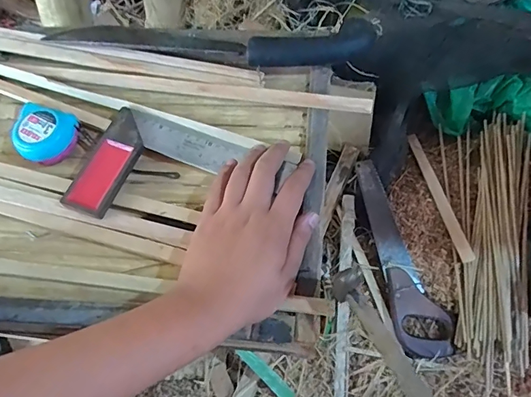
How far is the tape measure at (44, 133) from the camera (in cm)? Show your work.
Endpoints: (12, 125), (75, 145)
Physical span: about 6.7 cm
Span in pixels = sqrt((75 - 12)^2 + (145 - 125)^2) = 66 px
Focal length: about 430 px
Depth = focal length * physical span / span in pixels = 430 * 6.7 / 66 = 43.7 cm
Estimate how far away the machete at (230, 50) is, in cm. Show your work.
Endpoints: (42, 38), (376, 32)
Physical span: about 36.4 cm
Span in pixels = sqrt((376 - 42)^2 + (38 - 32)^2) = 334 px
Depth = focal length * physical span / span in pixels = 430 * 36.4 / 334 = 46.9 cm
